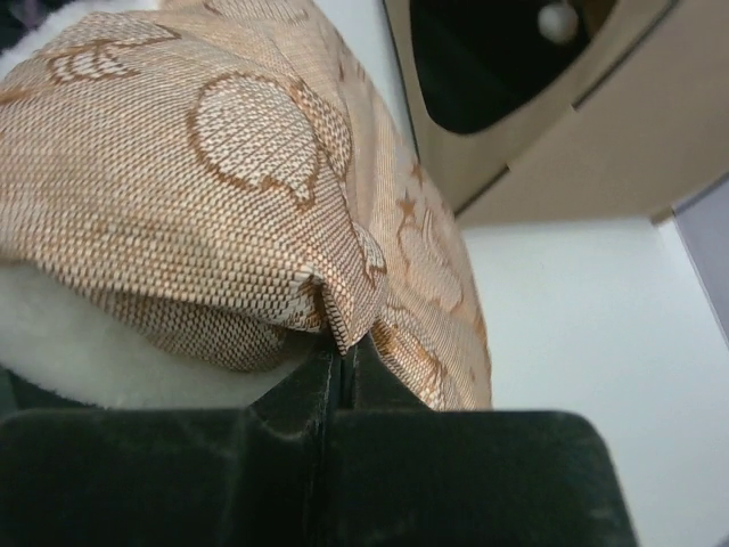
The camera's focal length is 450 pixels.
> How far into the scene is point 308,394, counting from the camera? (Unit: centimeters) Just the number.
8.8
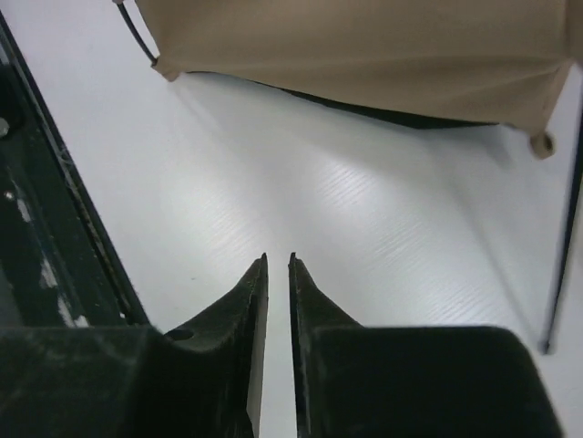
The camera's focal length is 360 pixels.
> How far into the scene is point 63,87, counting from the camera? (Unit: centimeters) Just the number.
48.0
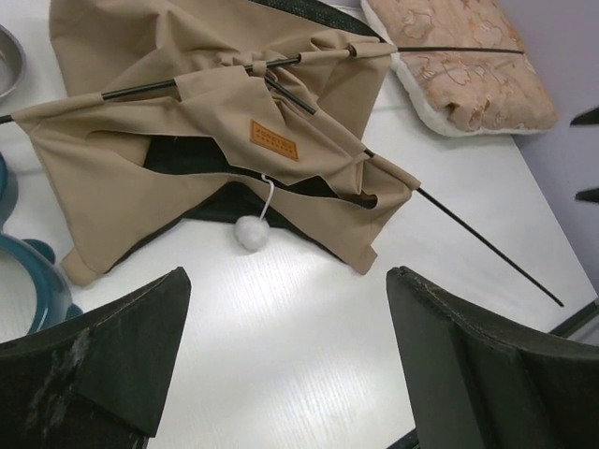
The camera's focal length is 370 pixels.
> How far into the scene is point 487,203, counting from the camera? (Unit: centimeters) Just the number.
69.4
